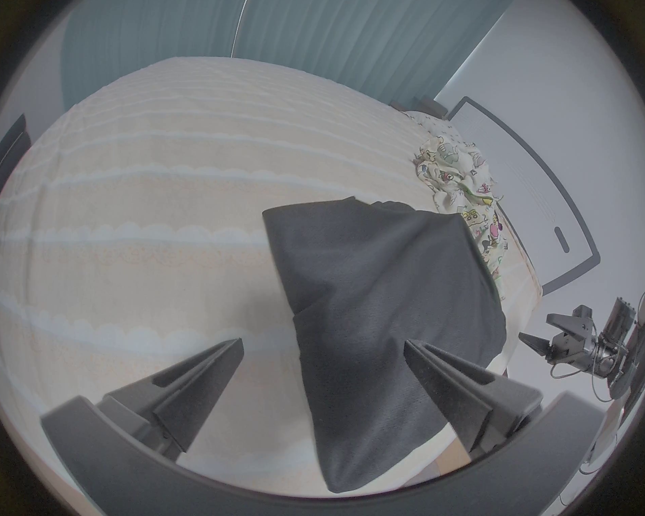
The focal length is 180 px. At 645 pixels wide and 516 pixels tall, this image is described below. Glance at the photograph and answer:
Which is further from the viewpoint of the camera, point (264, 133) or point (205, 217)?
point (264, 133)

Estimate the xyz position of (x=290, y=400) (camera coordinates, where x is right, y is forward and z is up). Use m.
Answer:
(-0.019, 0.088, -0.087)

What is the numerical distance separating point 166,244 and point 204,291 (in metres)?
0.049

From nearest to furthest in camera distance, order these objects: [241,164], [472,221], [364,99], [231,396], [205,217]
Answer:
[231,396], [205,217], [241,164], [472,221], [364,99]

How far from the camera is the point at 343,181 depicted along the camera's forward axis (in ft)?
0.702

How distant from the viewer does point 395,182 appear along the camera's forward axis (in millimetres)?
278

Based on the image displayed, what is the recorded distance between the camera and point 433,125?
2.793 ft

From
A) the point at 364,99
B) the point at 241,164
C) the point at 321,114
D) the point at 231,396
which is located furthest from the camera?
the point at 364,99

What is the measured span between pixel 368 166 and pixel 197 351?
312mm

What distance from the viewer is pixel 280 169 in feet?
0.594

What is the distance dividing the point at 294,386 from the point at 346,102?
0.738 meters

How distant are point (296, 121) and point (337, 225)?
9.69 inches

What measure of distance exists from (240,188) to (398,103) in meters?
1.809

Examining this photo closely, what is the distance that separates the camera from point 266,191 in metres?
0.158

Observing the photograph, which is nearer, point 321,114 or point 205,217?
point 205,217

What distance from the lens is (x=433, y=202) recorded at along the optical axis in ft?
1.028

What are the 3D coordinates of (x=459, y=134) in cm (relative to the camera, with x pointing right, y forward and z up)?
(104.3, 94.5, 93.9)

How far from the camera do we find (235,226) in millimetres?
130

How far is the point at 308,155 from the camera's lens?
21.4 centimetres

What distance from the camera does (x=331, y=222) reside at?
150mm

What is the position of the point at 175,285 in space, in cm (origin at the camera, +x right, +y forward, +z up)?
(-9.6, 9.3, -1.8)

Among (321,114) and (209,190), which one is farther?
(321,114)

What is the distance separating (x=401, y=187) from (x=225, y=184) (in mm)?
267
